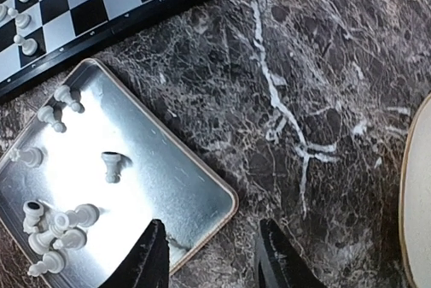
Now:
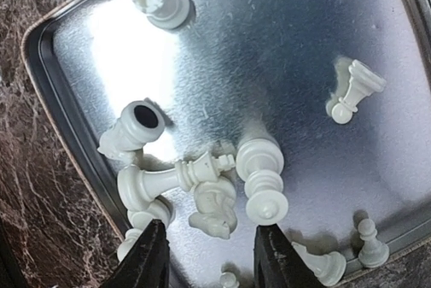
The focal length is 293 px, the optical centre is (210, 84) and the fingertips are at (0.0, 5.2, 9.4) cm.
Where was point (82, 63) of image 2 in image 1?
[11, 192]
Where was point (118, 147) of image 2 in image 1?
[29, 225]
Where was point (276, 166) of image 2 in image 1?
[88, 214]
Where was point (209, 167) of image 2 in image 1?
[63, 223]
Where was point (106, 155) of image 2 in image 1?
[27, 232]
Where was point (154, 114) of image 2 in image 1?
[37, 204]
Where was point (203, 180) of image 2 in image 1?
[64, 230]
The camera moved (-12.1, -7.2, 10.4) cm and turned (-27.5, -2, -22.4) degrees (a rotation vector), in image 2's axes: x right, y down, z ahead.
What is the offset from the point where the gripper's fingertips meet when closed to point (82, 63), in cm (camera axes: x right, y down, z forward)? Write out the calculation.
In image 1: (11, 192)
Lens distortion: too large to triangulate
Depth by eye ≈ 11.7 cm
Right of the camera ≈ -5.5 cm
Down from the camera ≈ -0.9 cm
From the fingertips = (right, down, depth) - fingertips = (-5.5, -0.9, 11.7) - (0.0, 5.2, 9.4) = (-5.5, -6.1, 2.3) cm
Between the fingers? no
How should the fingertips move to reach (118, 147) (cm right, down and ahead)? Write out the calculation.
In image 1: (29, 225)
Lens distortion: too large to triangulate
Depth by eye ≈ 11.2 cm
Right of the camera ≈ -3.7 cm
Down from the camera ≈ 2.5 cm
From the fingertips = (right, down, depth) - fingertips = (-3.7, 2.5, 11.2) - (0.0, 5.2, 9.4) = (-3.7, -2.7, 1.8) cm
Between the fingers? no
